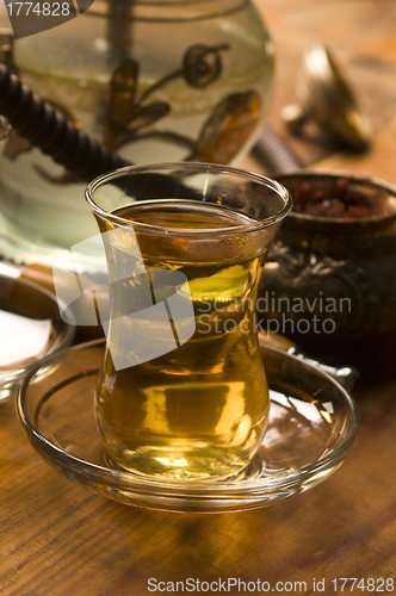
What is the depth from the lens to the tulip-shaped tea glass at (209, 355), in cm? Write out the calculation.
Edge pixels: (187, 161), (187, 480)
True span parallel to the image plane: about 9.3 cm
Apparent span = 480 - 161 = 319 px
Focal length: about 1760 px
Distance = focal length * true span / apparent span = 1760 * 9.3 / 319 = 51.3 cm
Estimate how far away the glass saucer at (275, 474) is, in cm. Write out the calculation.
Edge pixels: (19, 418), (356, 431)
True span parallel to the image plane: about 10.3 cm
Apparent span = sqrt((356 - 19)^2 + (431 - 418)^2) = 337 px
Distance = focal length * true span / apparent span = 1760 * 10.3 / 337 = 53.8 cm
